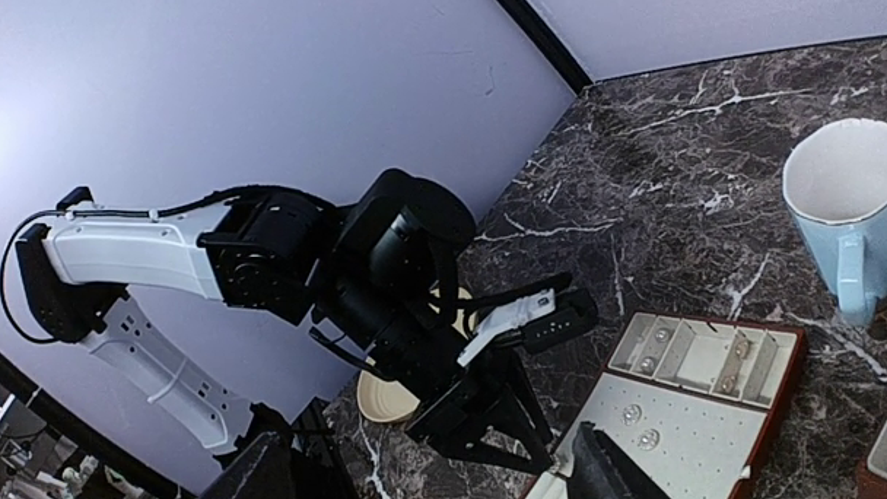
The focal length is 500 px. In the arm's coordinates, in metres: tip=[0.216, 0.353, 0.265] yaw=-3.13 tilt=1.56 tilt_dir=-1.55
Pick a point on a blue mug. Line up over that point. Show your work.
Blue mug: at (846, 171)
Spot straight below the gripper: below the picture
Error right in the picture ≈ 0.195 m
Error up in the picture ≈ 0.160 m
Picture right, in the arm's axes = (cos(yaw), sin(yaw)) = (cos(-3.13), sin(-3.13)) = (-1.000, -0.012)
Picture up, in the arm's axes = (-sin(yaw), cos(yaw)) = (0.012, -1.000)
Move = error right * picture right + error up * picture up = 0.195 * (-1.000, -0.012) + 0.160 * (0.012, -1.000) = (-0.193, -0.162) m
Target = tip + move = (0.216, 0.353) + (-0.193, -0.162) = (0.023, 0.191) m
Distance to move = sqrt((-0.193)^2 + (-0.162)^2) = 0.252 m
Lined up to begin with (within 0.02 m)? 0.252 >= 0.02, so no
